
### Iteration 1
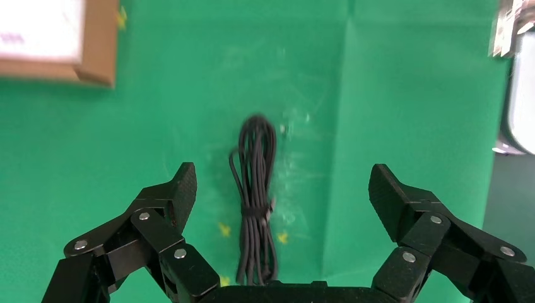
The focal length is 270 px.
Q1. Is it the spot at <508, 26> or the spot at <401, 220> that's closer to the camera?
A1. the spot at <401, 220>

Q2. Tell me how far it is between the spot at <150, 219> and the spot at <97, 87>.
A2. approx. 23.3 centimeters


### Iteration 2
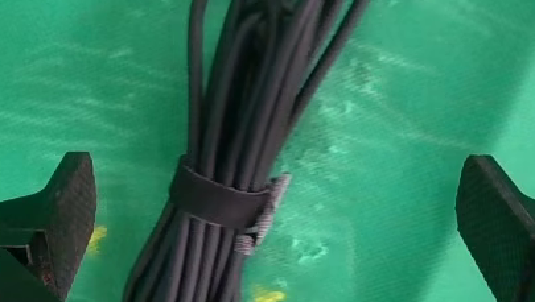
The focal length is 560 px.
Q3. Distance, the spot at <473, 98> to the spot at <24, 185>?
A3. approx. 15.1 centimeters


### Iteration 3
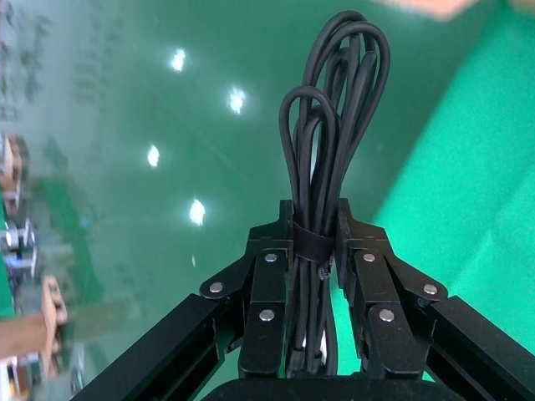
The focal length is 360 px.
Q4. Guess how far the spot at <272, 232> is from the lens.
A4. approx. 13.7 centimeters

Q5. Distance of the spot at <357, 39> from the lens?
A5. approx. 13.3 centimeters

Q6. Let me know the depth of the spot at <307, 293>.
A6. approx. 14.7 centimeters

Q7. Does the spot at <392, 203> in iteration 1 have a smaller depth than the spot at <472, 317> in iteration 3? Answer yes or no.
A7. no

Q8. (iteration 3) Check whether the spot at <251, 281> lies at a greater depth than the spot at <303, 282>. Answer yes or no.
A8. no

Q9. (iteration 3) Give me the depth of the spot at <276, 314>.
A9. approx. 9.2 centimeters

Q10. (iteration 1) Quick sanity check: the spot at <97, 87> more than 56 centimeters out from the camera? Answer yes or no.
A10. no

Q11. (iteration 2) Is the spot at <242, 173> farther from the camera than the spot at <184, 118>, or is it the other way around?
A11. the spot at <184, 118>

